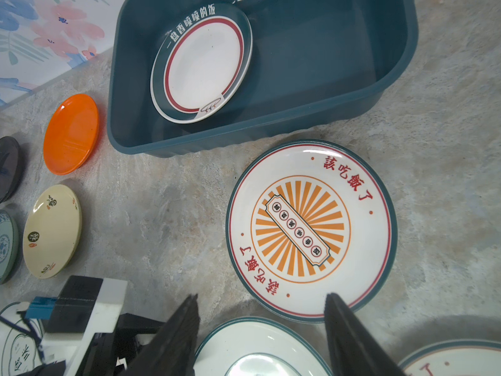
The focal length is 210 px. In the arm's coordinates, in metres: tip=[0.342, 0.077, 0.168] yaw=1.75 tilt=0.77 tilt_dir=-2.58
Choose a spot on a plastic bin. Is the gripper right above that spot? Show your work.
Plastic bin: at (334, 50)
Spot straight below the gripper: (302, 268)
Offset right in the picture ≈ 0.053 m
Offset up in the picture ≈ 0.237 m
Picture right, in the arm's axes = (cos(yaw), sin(yaw)) = (cos(1.75), sin(1.75)) = (-0.178, 0.984)
Picture up, in the arm's axes = (-sin(yaw), cos(yaw)) = (-0.984, -0.178)
Move = offset right · picture right + offset up · picture up = 0.053 · (-0.178, 0.984) + 0.237 · (-0.984, -0.178) = (-0.243, 0.010) m
Target = tip + move = (0.342, 0.077) + (-0.243, 0.010) = (0.099, 0.087) m
Length of the move = √((-0.243)² + 0.010²) = 0.243 m
Lined up (within 0.02 m)? 0.243 ≥ 0.02, so no
